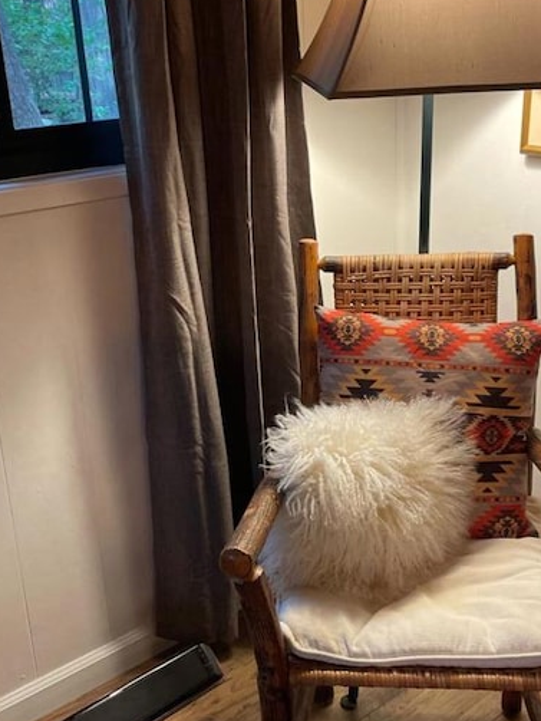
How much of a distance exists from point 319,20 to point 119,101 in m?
0.58

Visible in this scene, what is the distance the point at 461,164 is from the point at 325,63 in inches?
25.2

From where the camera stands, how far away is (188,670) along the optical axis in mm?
1967

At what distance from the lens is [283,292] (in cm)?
189

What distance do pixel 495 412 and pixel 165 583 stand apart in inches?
32.9

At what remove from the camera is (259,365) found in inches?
76.0

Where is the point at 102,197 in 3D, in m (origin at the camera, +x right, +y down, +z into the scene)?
(-0.32, -0.31, 1.75)

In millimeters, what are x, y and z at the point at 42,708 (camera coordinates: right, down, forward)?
(-482, 735, 1902)

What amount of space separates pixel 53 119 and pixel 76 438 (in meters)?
0.63

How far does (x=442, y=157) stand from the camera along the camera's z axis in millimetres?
2152

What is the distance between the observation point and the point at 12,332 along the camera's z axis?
1.70 m

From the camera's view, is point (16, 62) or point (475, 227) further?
point (475, 227)

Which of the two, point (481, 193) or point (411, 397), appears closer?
point (411, 397)

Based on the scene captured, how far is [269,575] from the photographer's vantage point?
1.49 metres

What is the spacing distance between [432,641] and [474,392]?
0.45 metres

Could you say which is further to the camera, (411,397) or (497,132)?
(497,132)

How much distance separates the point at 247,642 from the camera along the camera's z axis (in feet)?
6.87

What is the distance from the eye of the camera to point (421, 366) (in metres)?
1.59

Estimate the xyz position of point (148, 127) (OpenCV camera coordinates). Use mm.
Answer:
(-221, -422, 1657)

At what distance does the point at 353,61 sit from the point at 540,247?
0.73m

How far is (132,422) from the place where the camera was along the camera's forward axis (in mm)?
1915
